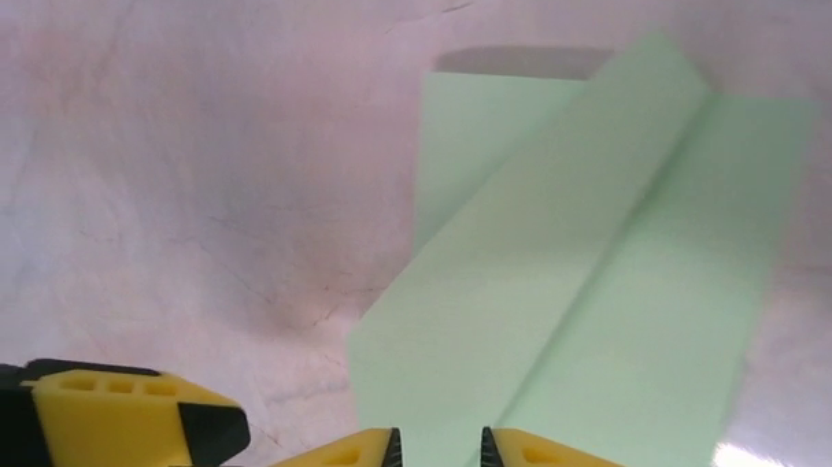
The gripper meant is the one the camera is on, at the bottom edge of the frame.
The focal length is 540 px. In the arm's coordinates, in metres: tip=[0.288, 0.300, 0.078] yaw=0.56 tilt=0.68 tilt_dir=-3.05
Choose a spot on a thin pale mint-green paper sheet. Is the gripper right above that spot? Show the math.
Thin pale mint-green paper sheet: at (443, 352)
Spot straight below the gripper: (586, 344)
Offset right in the image ≈ -0.048 m
Offset up in the image ≈ -0.012 m
Image right, in the arm's axes = (cos(yaw), sin(yaw)) = (cos(0.56), sin(0.56)) = (0.847, 0.531)
Image up, in the arm's axes = (-sin(yaw), cos(yaw)) = (-0.531, 0.847)
Move = offset right * image right + offset up * image up = -0.048 * (0.847, 0.531) + (-0.012) * (-0.531, 0.847) = (-0.034, -0.036) m
New position = tip + move = (0.288, 0.300) + (-0.034, -0.036) = (0.254, 0.264) m
Distance to move = sqrt((-0.034)^2 + (-0.036)^2) = 0.050 m
Lined up (within 0.02 m)? 0.050 >= 0.02, so no
